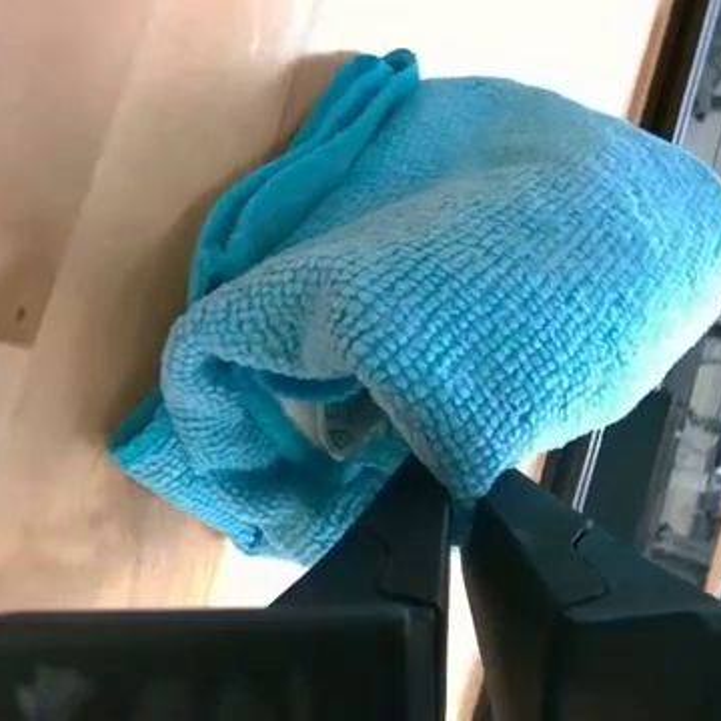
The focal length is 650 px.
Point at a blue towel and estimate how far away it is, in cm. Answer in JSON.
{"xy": [469, 269], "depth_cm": 9.1}
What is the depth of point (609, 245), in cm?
9.8
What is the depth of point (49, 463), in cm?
10.8
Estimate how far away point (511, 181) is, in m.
0.10
